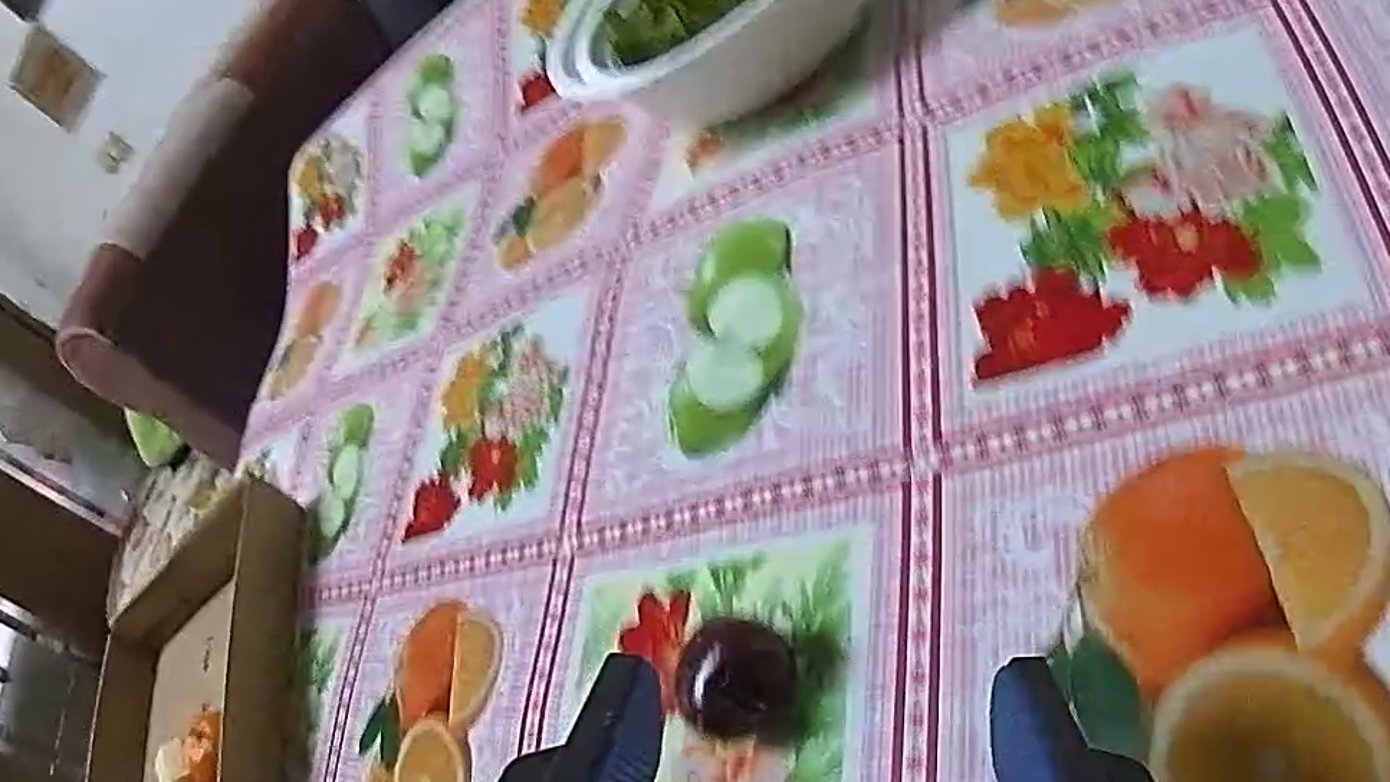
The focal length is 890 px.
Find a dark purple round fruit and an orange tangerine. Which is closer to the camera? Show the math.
Dark purple round fruit: at (738, 669), depth ≈ 18.7 cm
Orange tangerine: at (1281, 748), depth ≈ 13.6 cm
Comparison: 13.6 < 18.7
Closer to the camera: orange tangerine
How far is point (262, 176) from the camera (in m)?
1.328
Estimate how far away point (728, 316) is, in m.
0.275
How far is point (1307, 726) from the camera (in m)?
0.135
